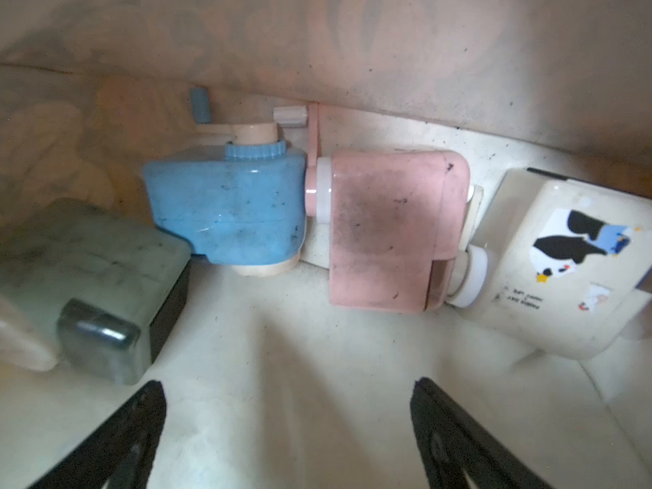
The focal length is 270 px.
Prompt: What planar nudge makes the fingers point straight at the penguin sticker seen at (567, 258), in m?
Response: Right: 0.128 m, then up: 0.024 m.

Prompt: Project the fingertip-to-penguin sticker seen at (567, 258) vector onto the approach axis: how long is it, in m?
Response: 0.048 m.

